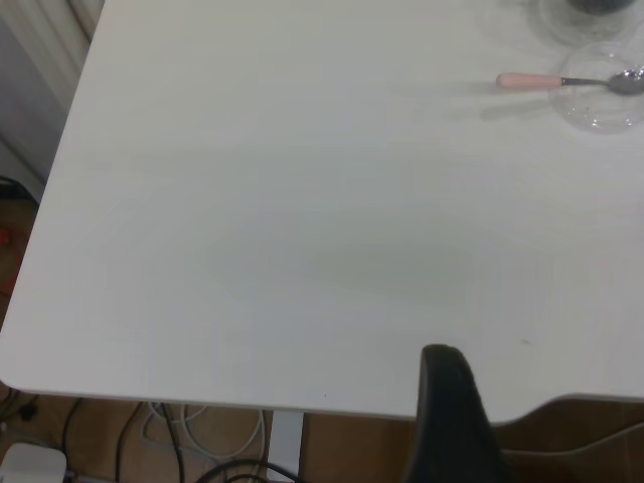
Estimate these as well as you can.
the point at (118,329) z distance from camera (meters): 0.497
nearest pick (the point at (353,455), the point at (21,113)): point at (21,113)
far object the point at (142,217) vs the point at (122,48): point at (122,48)
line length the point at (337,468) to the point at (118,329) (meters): 1.020
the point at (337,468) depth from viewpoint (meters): 1.401
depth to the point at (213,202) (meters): 0.538
